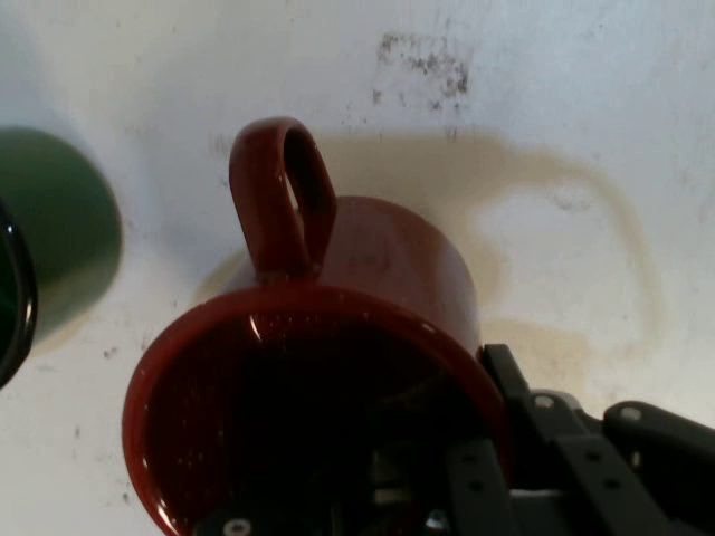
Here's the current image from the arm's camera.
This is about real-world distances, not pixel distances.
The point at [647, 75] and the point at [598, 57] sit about 0.7 in from each other.
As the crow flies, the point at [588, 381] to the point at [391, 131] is 5.0 in.
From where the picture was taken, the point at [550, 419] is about 5.1 in away.
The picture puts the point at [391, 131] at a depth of 10.0 in.
